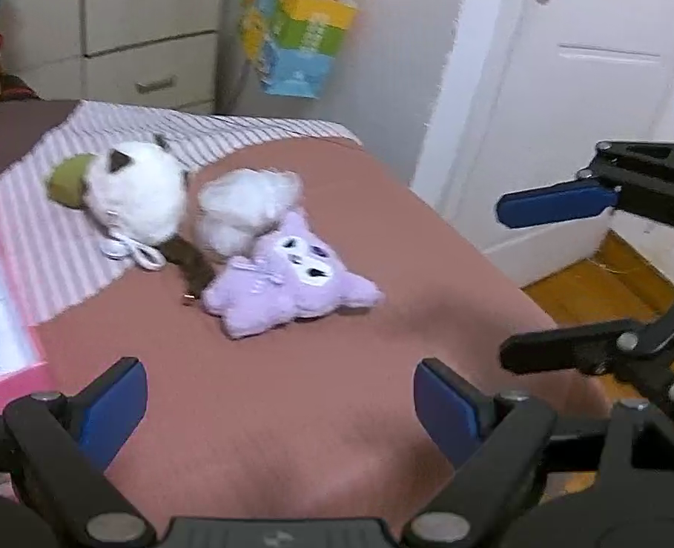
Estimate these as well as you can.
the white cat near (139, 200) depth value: 38.6 centimeters
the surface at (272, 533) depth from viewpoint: 6.2 centimeters
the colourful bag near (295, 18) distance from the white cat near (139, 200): 56.5 centimeters
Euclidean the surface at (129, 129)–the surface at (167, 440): 39.7 centimeters
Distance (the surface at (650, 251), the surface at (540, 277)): 40.9 centimeters
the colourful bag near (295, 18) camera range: 81.8 centimeters
